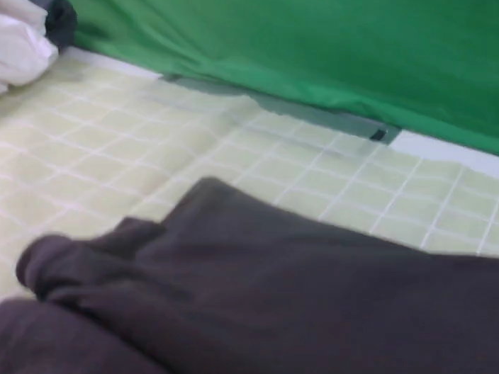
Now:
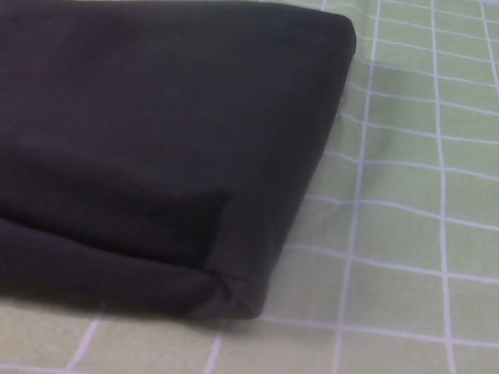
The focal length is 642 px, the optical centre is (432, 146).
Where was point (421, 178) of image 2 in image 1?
out of view
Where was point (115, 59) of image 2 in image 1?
[378, 312]
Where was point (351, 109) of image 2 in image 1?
out of view
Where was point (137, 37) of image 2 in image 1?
[394, 289]
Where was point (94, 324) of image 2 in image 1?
out of view
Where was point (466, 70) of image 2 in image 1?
out of view
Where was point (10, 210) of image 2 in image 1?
out of view
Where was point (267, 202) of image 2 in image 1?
out of view
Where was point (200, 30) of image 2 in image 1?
[442, 282]
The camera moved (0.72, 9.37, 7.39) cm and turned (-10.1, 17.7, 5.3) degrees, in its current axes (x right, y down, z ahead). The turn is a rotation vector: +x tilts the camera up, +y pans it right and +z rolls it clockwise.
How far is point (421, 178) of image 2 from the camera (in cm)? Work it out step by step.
In image 1: out of view, so can't triangulate
Depth by eye ≈ 37.4 cm
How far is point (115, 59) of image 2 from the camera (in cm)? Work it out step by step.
In image 1: (378, 312)
Lens distortion: small
Corrected for the turn = (378, 312) rotated by (10.1, -17.7, -5.3) degrees = (183, 216)
Disparity in y = 216 − 59 = 157 px
Pixels from centre = 216 − 146 = 70 px
Depth = (focal length × move down − pixels from centre × move ahead) ÷ disparity = (642 × 9.37 − 70 × 7.39) ÷ 157 = (6015.54 − 517.3) ÷ 157 = 5498.24 ÷ 157 = 35.0 cm
